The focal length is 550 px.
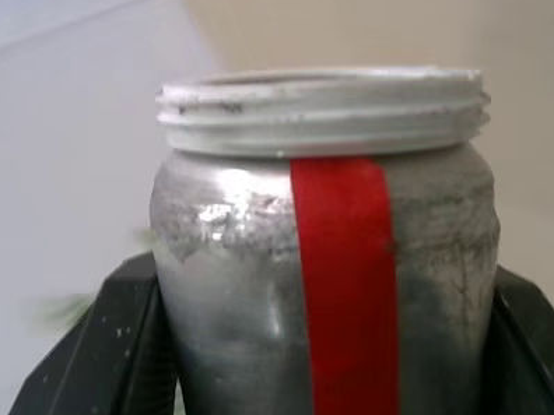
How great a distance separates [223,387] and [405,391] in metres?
0.02

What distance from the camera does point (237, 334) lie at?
63mm

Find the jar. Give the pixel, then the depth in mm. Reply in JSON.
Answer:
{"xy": [326, 352], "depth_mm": 60}

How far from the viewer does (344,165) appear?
6.1 centimetres

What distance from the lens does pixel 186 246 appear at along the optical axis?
0.211 feet

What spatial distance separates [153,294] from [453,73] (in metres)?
0.05

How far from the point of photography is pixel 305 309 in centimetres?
5.9

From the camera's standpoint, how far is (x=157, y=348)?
0.07 m

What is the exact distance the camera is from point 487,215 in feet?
0.21

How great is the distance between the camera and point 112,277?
0.08 metres

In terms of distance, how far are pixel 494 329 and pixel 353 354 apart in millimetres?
22

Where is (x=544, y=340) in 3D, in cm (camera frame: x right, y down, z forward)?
(3.2, 1.6, 6.5)

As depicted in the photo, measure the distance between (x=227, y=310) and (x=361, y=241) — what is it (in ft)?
0.06

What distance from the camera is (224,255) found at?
61 millimetres

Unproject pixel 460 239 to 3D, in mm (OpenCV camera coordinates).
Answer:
(20, 4, 61)
